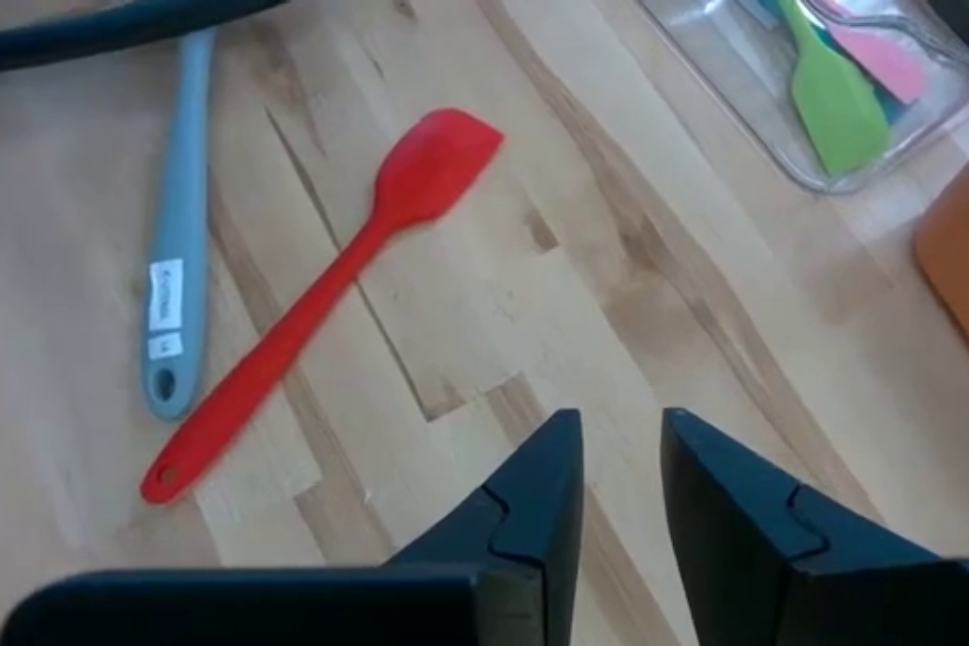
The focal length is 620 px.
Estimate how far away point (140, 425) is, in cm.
23.4
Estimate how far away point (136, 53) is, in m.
0.285
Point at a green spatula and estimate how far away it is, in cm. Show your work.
Position in the image: (835, 101)
Endpoints: (792, 94), (854, 66)
Apparent size = √((854 − 792)² + (94 − 66)²) = 68 px
Real size ≈ 3.3 cm
Depth = focal length × real size ÷ apparent size = 620 × 3.3 ÷ 68 = 30.1 cm
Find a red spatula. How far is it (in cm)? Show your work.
Position in the image: (433, 167)
Endpoints: (146, 474), (475, 119)
Apparent size = √((475 − 146)² + (474 − 119)²) = 484 px
Real size ≈ 20.0 cm
Depth = focal length × real size ÷ apparent size = 620 × 20.0 ÷ 484 = 25.6 cm
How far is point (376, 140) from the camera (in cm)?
28.5
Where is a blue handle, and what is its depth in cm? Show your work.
Position in the image: (172, 312)
Endpoints: (156, 223), (205, 225)
Apparent size = √((205 − 156)² + (225 − 223)²) = 49 px
Real size ≈ 1.9 cm
Depth = focal length × real size ÷ apparent size = 620 × 1.9 ÷ 49 = 24.0 cm
